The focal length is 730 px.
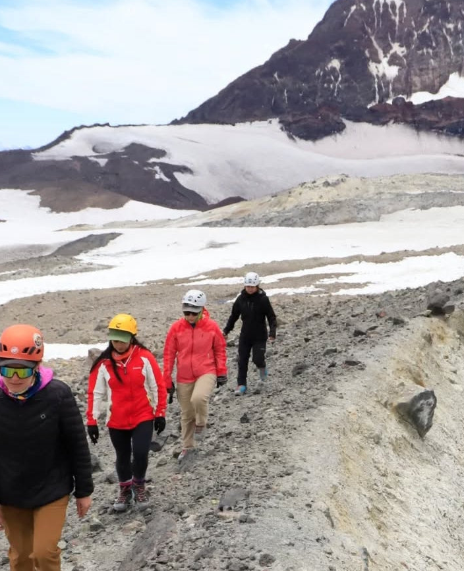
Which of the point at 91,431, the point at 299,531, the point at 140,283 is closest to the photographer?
the point at 299,531

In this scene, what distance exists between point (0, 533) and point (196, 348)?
130 inches

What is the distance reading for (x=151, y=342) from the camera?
18.8m

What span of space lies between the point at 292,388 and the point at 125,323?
4.29 m

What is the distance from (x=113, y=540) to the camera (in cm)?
771

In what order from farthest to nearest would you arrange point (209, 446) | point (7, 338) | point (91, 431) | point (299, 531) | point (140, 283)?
point (140, 283)
point (209, 446)
point (91, 431)
point (299, 531)
point (7, 338)

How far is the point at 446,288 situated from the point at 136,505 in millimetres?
13504

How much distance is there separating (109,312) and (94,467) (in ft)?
49.6

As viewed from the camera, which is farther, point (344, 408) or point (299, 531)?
point (344, 408)

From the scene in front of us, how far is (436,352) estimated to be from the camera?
14429 mm

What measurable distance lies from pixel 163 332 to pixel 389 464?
10920mm

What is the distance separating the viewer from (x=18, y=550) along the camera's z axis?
5991 mm

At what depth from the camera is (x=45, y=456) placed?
5888 millimetres

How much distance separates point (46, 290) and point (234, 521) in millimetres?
27954

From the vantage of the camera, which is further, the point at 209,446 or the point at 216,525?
the point at 209,446

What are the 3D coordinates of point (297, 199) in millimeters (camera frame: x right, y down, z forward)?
(7165, -9344, 79685)

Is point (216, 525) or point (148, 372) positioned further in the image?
point (148, 372)

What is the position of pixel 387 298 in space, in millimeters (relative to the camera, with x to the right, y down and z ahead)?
(4255, 365, 19964)

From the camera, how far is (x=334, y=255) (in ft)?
132

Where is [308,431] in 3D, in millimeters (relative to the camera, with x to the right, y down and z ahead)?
(972, 1861, 9295)

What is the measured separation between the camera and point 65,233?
7348 cm

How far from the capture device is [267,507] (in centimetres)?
709

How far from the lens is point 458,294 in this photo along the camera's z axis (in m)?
18.4
